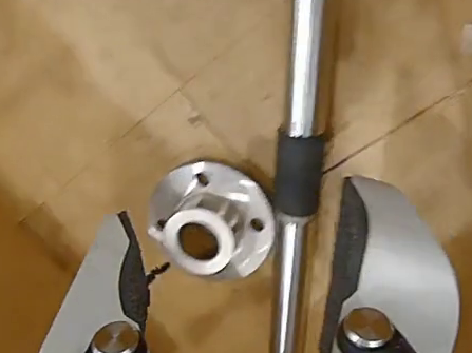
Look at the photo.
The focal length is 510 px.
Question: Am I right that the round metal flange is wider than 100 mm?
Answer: no

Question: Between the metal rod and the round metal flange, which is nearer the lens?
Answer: the metal rod

